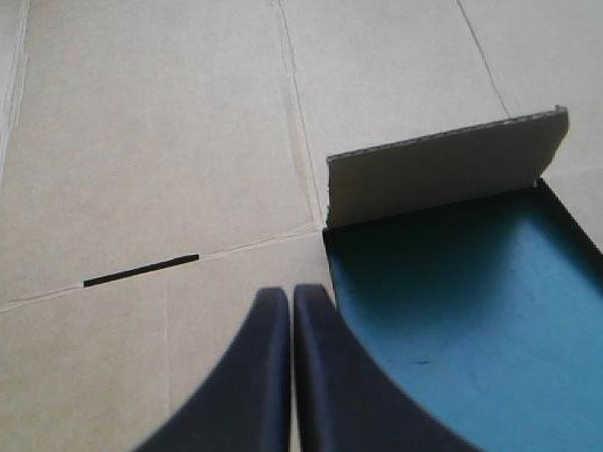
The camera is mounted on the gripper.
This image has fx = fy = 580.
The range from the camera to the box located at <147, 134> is 33 centimetres.
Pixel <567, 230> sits 28 centimetres from the camera.
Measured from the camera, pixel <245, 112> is 33 centimetres away.
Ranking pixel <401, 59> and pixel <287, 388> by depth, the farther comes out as pixel <401, 59>.
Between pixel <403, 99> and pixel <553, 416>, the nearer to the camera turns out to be pixel <553, 416>.
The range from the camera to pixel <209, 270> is 28 centimetres.
